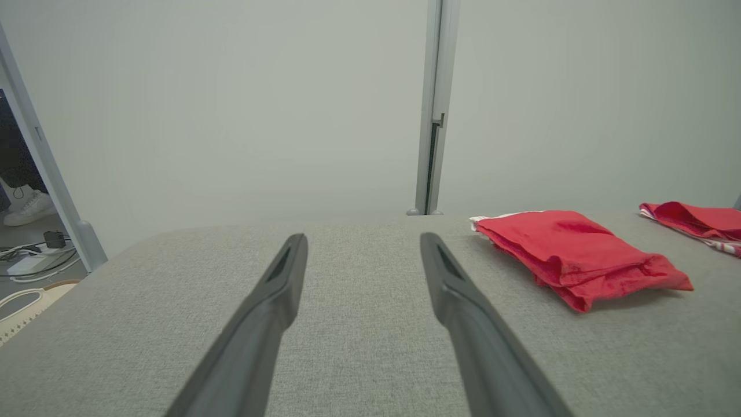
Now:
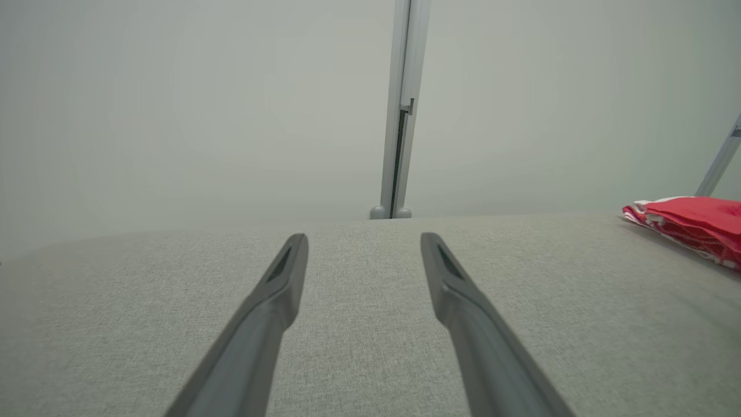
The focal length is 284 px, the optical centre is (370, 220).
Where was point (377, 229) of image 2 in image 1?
[411, 221]
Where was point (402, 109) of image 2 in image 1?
[433, 122]
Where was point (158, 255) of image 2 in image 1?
[248, 237]
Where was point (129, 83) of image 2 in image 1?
[214, 110]
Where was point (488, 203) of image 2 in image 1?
[517, 206]
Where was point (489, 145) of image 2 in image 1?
[516, 152]
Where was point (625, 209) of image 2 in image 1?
[642, 206]
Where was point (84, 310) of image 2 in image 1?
[206, 268]
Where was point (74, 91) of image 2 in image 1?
[172, 117]
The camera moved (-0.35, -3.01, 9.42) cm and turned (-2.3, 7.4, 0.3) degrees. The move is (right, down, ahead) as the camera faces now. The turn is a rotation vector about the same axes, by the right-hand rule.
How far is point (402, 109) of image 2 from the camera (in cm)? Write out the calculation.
Same point in image 1: (433, 122)
Lens distortion: small
With the camera's turn undone = (433, 122) rotated by (2.3, -7.4, -0.3) degrees = (395, 111)
Shift in x = 395 - 402 = -7 px, too small to triangulate
Depth by eye: about 63.5 cm
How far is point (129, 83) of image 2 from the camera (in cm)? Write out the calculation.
Same point in image 1: (214, 110)
Lens distortion: too large to triangulate
Depth by eye: about 52.2 cm
